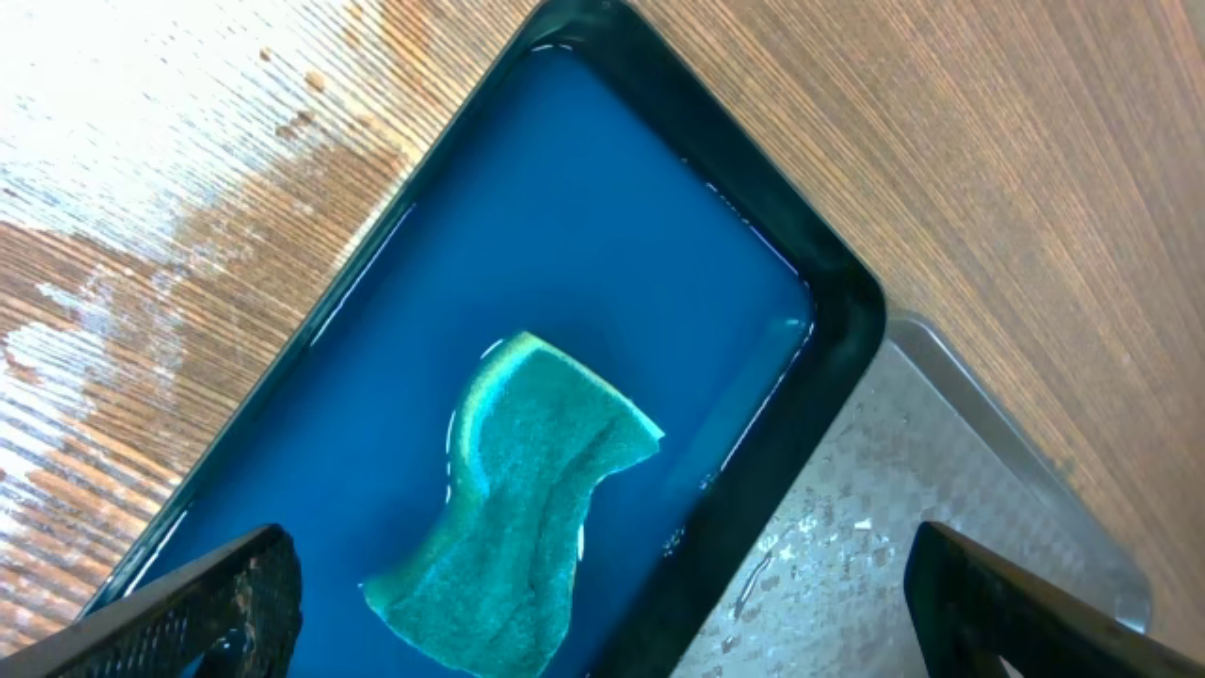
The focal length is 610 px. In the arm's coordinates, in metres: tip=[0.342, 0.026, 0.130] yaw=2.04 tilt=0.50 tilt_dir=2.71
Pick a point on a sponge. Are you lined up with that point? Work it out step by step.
Sponge: pixel (550, 432)
Going straight down, the gripper lands at: (449, 376)
Error right in the picture ~ 0.030 m
Error up in the picture ~ -0.016 m
Picture right, in the arm's axes = (cos(yaw), sin(yaw)) = (cos(2.04), sin(2.04)) = (-0.452, 0.892)
Picture up, in the arm's axes = (-sin(yaw), cos(yaw)) = (-0.892, -0.452)
Move = error right * picture right + error up * picture up = 0.030 * (-0.452, 0.892) + (-0.016) * (-0.892, -0.452) = (0.001, 0.034) m
Goal = tip + move = (0.342, 0.026) + (0.001, 0.034) = (0.343, 0.060) m
Length of the move = sqrt(0.001**2 + 0.034**2) = 0.034 m
Lined up (within 0.02 m)? 0.034 >= 0.02, so no
